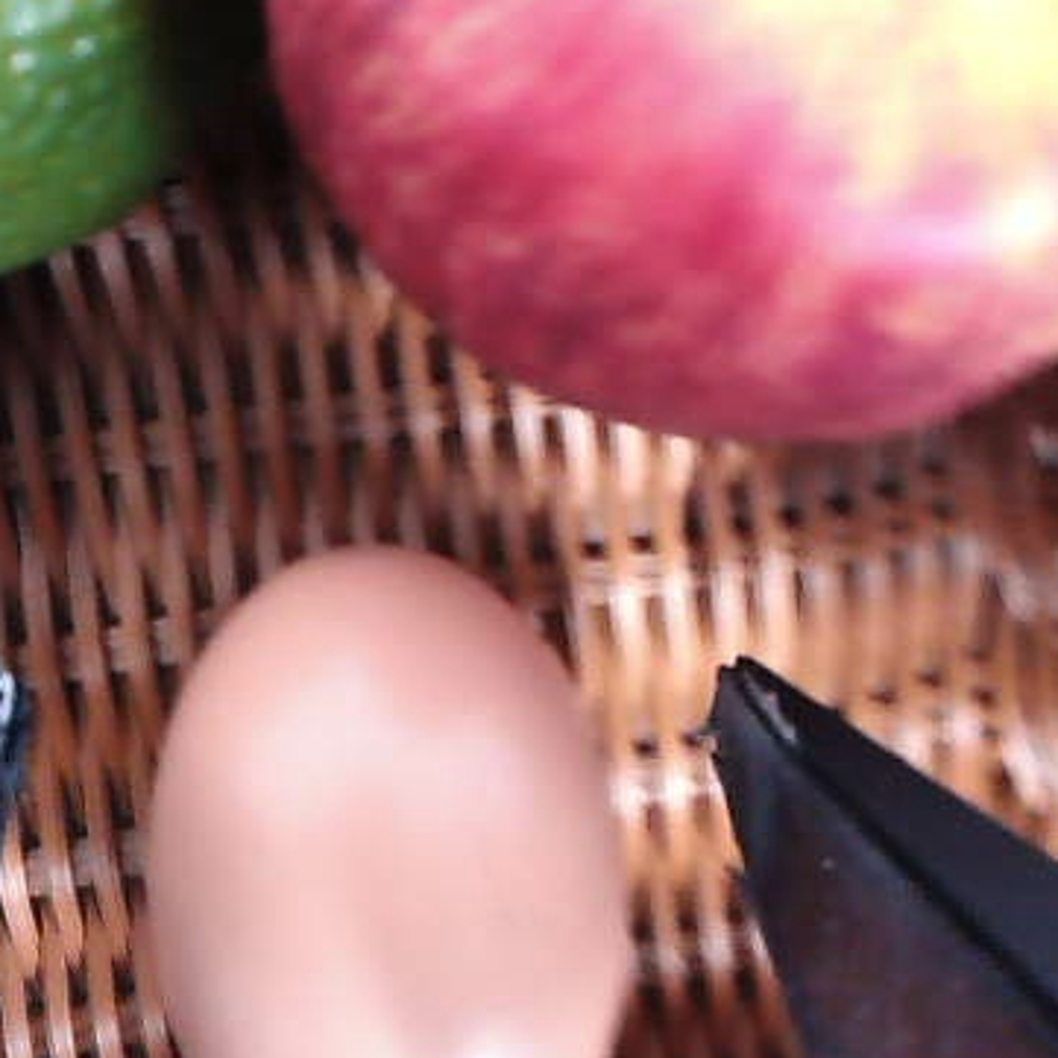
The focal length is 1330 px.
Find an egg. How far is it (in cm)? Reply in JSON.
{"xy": [388, 868], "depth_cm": 11.0}
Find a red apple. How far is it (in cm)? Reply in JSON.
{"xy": [778, 51], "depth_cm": 6.6}
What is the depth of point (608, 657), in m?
0.144
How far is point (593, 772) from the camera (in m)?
0.119
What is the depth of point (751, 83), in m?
0.066
